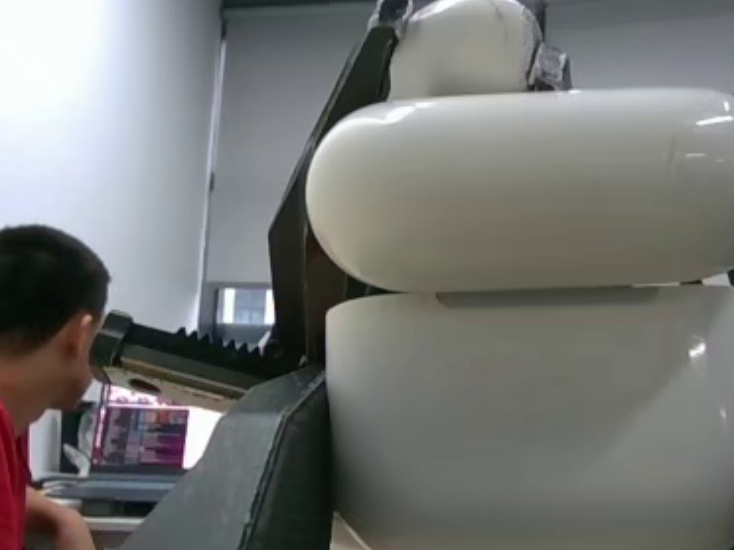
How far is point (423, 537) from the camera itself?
8.4 cm

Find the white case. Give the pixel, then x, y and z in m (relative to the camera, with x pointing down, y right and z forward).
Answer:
[545,422], at (0.016, 0.020, 0.082)

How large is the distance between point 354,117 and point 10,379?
107.6cm

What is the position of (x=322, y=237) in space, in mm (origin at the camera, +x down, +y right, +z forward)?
(-4, -5, 90)

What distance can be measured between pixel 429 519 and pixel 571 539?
0.051ft

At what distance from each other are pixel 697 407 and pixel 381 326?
3.6 centimetres

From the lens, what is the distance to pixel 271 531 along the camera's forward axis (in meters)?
0.067

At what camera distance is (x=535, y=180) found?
7.9cm

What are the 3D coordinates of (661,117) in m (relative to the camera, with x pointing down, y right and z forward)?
(-0.017, 0.031, 0.079)

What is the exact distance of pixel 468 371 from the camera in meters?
0.085

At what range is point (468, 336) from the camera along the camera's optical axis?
86 mm

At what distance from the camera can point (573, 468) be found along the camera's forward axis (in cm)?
8.1

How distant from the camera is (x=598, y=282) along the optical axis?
0.272ft

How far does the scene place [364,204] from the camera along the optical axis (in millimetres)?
84

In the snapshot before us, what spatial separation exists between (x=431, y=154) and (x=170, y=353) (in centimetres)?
7.5
